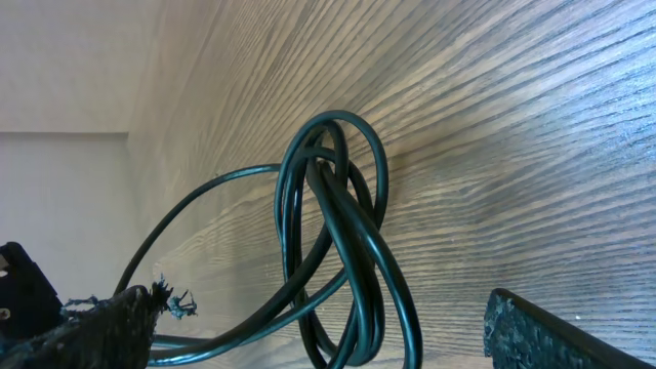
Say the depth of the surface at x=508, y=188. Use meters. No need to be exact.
~0.16 m
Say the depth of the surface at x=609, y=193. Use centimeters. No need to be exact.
~13 cm
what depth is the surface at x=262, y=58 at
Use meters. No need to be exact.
~0.32 m
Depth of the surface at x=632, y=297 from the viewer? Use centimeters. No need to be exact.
~13 cm
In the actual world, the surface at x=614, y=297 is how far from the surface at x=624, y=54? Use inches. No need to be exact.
~4 in
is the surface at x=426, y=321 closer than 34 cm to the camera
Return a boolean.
true
